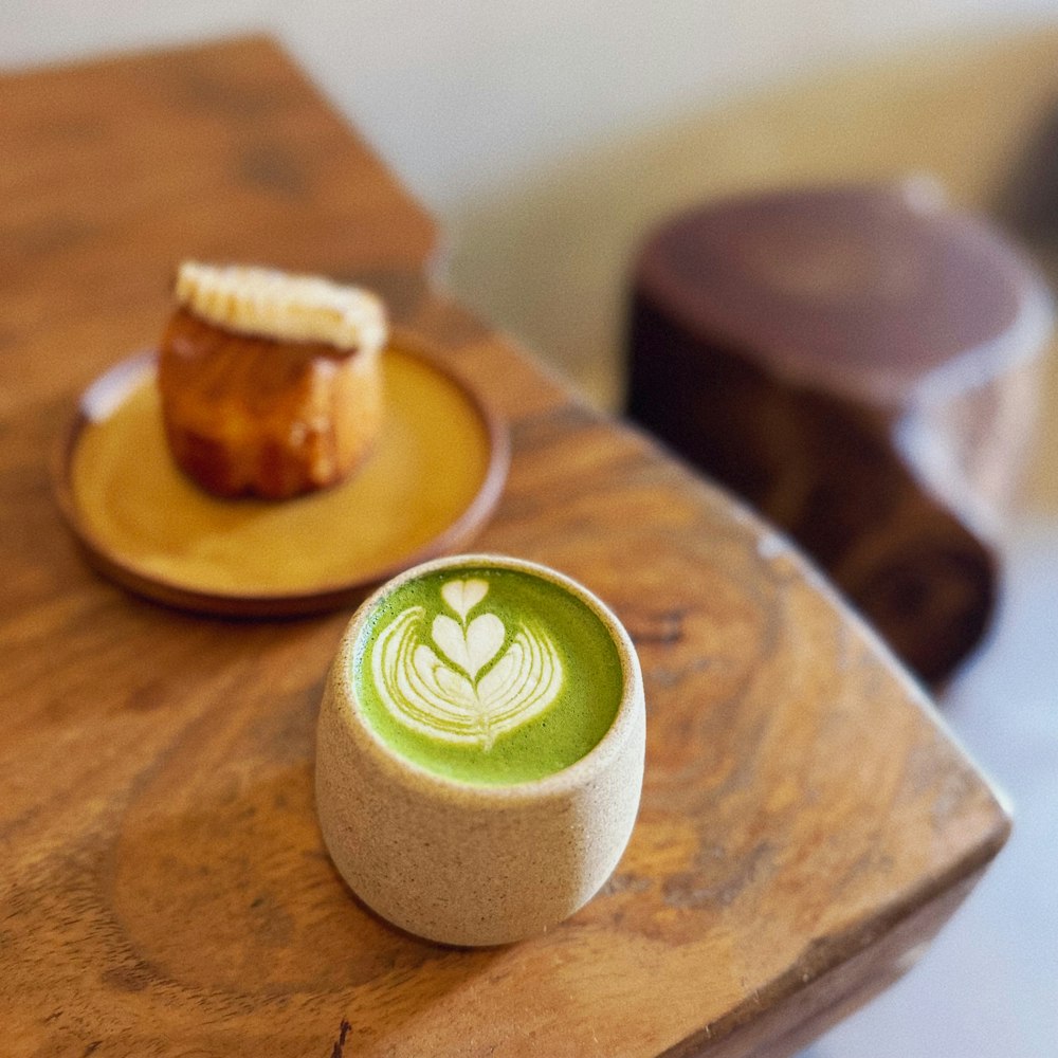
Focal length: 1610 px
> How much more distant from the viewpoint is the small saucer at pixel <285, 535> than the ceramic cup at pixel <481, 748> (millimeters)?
122
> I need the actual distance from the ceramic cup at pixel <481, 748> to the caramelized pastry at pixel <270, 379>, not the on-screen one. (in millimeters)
168
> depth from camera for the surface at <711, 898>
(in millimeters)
446
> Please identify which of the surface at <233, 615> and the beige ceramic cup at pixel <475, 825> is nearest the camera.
beige ceramic cup at pixel <475, 825>
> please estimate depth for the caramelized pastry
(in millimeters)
519
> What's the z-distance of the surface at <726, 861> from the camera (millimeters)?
455
